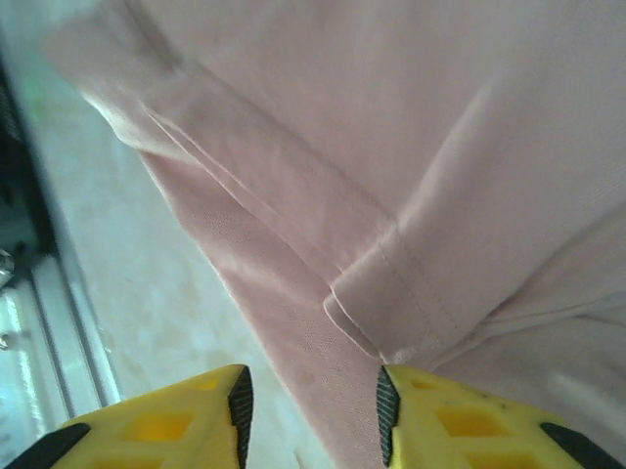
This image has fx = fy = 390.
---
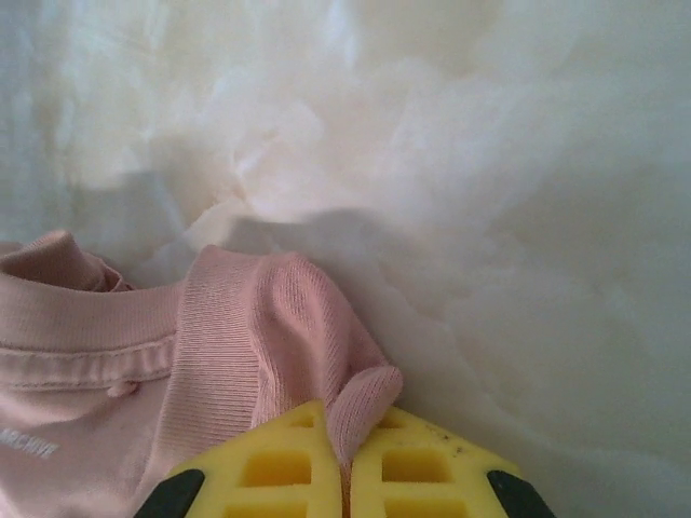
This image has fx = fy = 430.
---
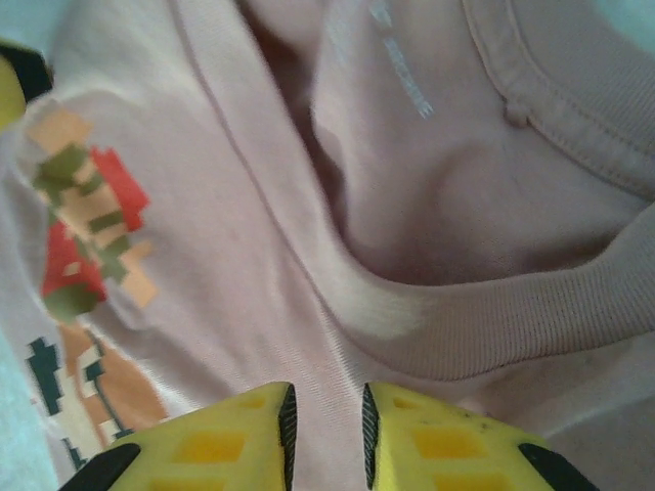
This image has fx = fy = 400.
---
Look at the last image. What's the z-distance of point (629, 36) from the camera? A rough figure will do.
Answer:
The distance between the lens and point (629, 36) is 96 millimeters.
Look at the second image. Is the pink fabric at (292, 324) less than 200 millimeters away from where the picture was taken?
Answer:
yep
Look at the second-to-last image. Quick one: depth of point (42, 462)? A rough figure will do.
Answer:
The camera sees point (42, 462) at a depth of 122 millimeters.
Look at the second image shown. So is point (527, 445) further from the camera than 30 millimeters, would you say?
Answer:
yep
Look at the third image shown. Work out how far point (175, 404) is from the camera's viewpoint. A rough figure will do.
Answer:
Point (175, 404) sits 151 millimeters from the camera.
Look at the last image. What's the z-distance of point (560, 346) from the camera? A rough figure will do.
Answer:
The distance between the lens and point (560, 346) is 95 millimeters.
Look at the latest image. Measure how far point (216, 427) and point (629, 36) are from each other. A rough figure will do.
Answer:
In the real scene, point (216, 427) and point (629, 36) are separated by 126 millimeters, point to point.
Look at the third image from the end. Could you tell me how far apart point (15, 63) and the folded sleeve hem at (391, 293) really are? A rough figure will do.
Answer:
The actual distance between point (15, 63) and the folded sleeve hem at (391, 293) is close to 282 millimeters.
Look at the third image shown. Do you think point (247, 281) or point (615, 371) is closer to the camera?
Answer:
Of point (247, 281) and point (615, 371), nearest the camera position is point (615, 371).
